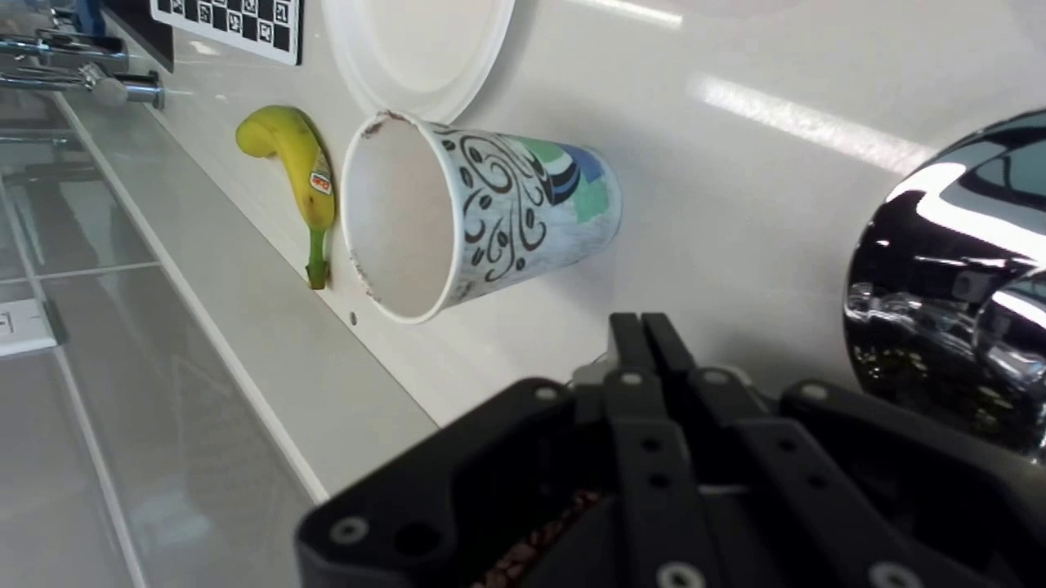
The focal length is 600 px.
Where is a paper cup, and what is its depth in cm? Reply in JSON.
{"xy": [477, 207], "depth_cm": 22.2}
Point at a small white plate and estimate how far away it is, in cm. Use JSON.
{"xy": [415, 47], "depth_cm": 40.1}
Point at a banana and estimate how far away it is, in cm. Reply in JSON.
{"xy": [274, 131], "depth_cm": 51.9}
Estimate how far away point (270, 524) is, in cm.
35.9
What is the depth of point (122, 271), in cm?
55.3
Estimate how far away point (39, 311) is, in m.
0.476
